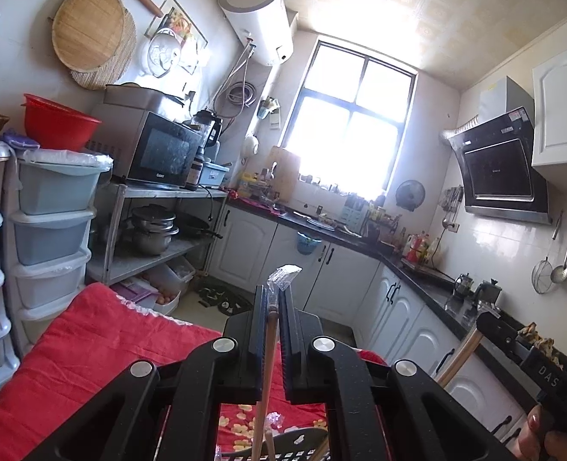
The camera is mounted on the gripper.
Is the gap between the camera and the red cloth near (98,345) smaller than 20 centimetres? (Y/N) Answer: N
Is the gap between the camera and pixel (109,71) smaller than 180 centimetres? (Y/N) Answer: Y
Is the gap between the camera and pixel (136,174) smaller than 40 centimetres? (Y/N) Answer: N
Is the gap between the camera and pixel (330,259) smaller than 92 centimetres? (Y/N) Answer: N
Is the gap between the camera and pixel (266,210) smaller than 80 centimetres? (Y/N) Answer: N
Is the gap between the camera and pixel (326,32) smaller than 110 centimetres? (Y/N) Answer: N
